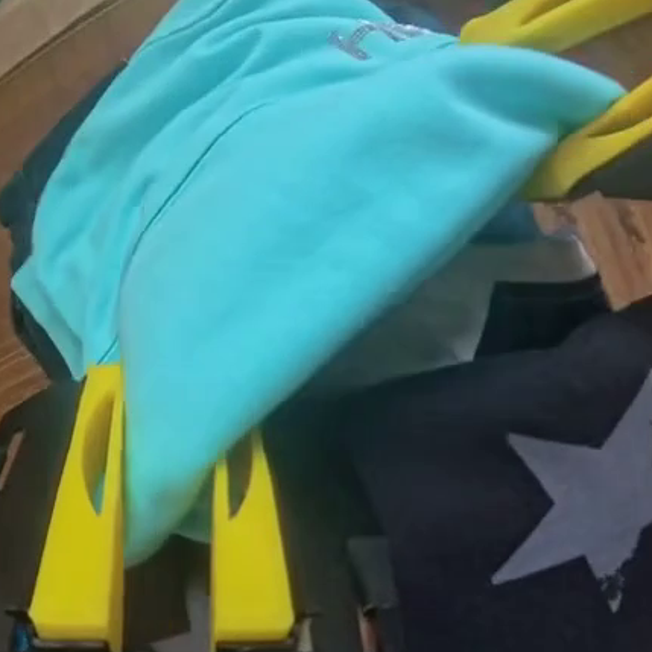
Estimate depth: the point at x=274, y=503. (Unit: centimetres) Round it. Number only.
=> 8
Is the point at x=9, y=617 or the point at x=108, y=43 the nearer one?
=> point at x=9, y=617
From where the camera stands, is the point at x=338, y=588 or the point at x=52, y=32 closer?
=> point at x=338, y=588
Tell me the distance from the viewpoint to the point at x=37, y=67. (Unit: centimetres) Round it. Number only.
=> 45
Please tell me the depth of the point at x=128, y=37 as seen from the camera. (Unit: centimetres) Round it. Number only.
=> 45
